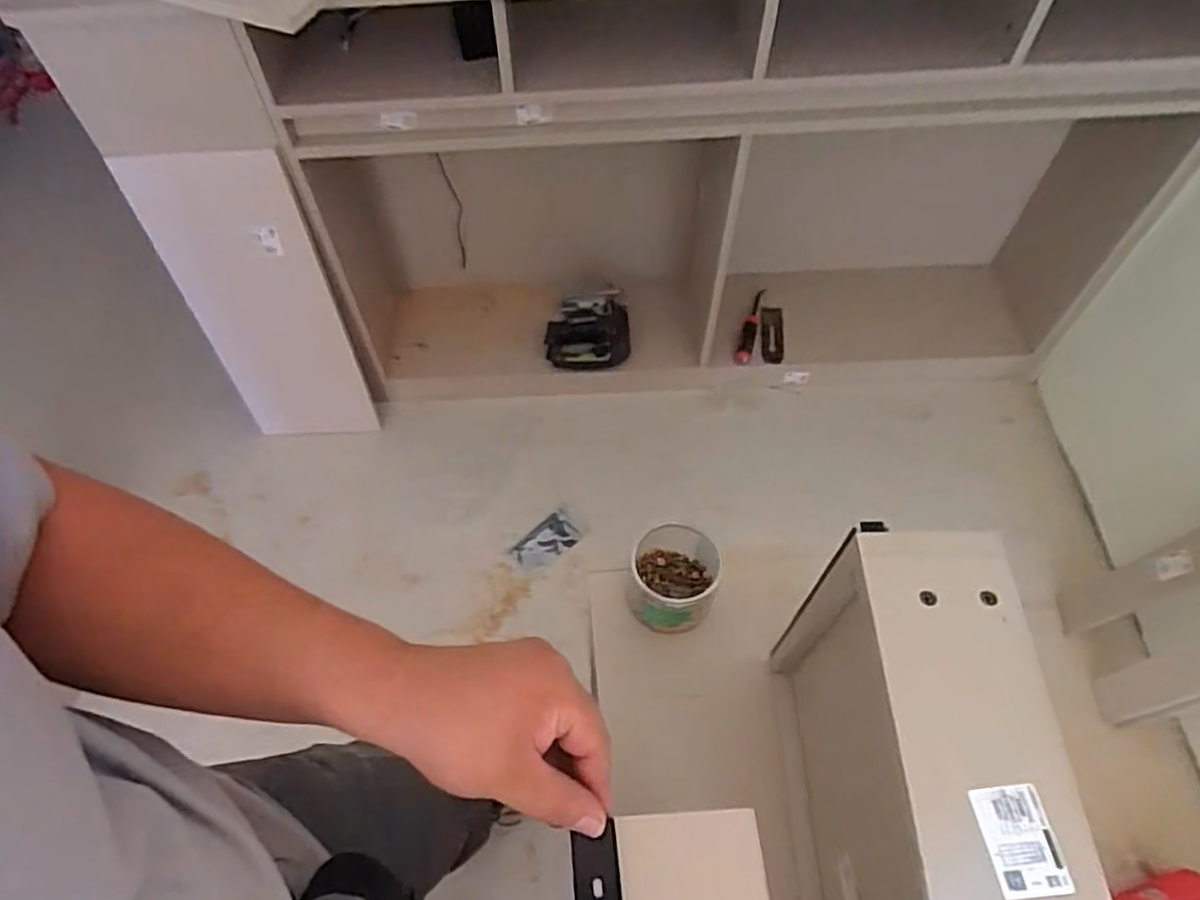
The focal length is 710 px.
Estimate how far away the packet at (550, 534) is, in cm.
154.3
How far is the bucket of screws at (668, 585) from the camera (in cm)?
77.9
